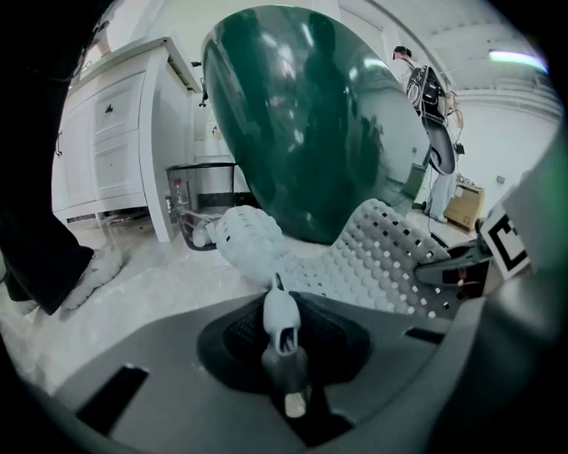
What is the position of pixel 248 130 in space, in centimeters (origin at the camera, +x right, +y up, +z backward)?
(-9.9, 27.1, -32.1)

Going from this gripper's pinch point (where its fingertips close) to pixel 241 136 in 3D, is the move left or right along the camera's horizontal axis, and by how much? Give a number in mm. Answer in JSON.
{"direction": "left", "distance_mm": 133}

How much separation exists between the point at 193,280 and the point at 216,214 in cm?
22.9

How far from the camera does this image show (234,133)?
34.5cm

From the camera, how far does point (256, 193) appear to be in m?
0.48

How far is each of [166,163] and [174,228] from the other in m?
0.29

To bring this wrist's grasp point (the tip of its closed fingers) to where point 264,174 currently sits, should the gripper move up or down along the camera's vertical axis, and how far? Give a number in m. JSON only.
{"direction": "up", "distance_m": 0.219}

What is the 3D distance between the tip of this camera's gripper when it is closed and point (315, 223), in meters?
0.35

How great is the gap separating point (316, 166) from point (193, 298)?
0.43 metres

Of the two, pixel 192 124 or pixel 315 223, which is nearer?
pixel 315 223

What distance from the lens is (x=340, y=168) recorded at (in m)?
0.32

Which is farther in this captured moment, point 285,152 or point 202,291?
point 285,152

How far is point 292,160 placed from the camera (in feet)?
1.10

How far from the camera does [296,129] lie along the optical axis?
28.4 centimetres

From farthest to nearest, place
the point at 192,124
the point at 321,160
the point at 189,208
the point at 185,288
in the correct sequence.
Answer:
the point at 192,124 > the point at 189,208 > the point at 321,160 > the point at 185,288

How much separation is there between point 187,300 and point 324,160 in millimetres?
463

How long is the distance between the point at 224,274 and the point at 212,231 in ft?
0.53

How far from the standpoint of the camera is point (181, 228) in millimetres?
391

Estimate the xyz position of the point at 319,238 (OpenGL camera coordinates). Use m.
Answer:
(0.129, -0.043, -0.473)

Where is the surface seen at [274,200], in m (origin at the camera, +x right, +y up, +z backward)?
(-0.032, 0.089, -0.446)

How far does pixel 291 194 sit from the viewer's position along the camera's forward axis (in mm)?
404

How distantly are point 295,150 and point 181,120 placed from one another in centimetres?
69.2

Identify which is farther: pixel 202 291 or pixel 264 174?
pixel 264 174

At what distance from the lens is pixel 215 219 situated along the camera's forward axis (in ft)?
1.38

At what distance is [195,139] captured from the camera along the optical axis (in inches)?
26.09

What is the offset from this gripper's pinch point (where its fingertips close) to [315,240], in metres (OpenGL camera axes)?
(0.107, 0.003, -0.374)

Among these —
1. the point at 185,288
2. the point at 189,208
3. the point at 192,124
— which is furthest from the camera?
the point at 192,124
